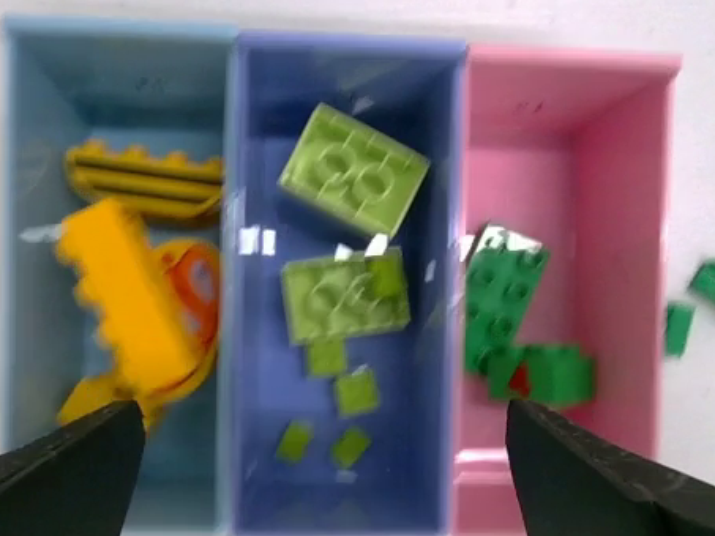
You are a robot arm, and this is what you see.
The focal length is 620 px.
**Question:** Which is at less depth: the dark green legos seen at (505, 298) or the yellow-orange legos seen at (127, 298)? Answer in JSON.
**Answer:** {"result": "yellow-orange legos"}

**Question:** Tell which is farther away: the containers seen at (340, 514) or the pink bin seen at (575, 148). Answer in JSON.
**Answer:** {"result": "pink bin"}

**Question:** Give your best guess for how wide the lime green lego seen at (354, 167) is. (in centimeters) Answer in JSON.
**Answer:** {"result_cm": 4.8}

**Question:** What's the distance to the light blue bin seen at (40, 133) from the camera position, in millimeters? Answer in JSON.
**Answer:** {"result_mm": 217}

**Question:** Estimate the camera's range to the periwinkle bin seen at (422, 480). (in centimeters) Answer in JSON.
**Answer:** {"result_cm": 24.1}

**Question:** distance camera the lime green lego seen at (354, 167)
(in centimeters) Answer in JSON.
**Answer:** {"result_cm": 23.2}

